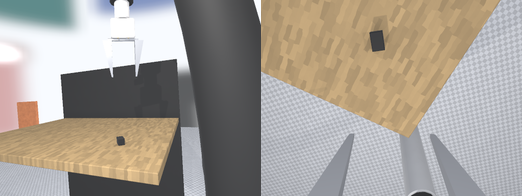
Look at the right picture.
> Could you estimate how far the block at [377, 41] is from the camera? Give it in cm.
around 38.1 cm
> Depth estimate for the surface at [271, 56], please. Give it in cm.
around 41.4 cm
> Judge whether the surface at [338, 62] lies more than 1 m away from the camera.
no
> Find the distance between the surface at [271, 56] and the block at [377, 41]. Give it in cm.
around 23.8 cm
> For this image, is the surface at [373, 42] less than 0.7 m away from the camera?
yes
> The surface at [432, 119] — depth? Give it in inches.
around 61.7 in
